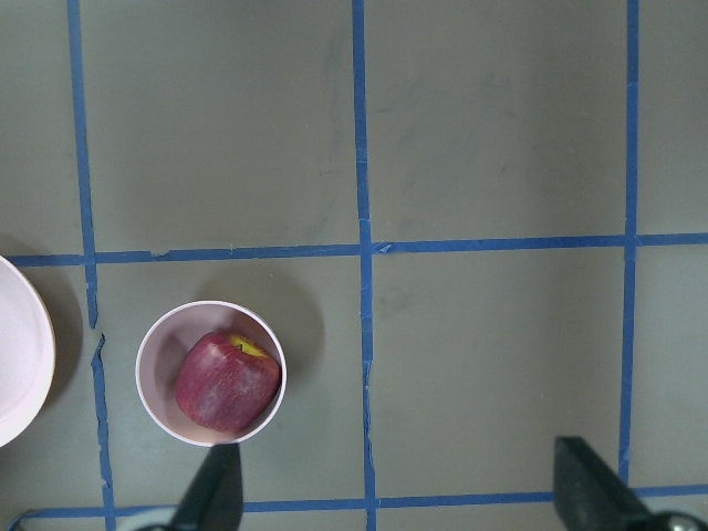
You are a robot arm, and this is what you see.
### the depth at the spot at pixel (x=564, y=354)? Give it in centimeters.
About 46.5 centimeters from the camera.

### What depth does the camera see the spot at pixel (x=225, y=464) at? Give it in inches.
Looks like 5.2 inches.

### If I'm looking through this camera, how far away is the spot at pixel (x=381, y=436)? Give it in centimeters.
Roughly 47.2 centimeters.

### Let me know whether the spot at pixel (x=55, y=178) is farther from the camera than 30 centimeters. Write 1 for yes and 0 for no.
1

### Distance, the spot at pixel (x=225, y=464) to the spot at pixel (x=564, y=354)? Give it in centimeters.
Looks like 40.2 centimeters.

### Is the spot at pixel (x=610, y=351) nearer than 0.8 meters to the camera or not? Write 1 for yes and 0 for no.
1

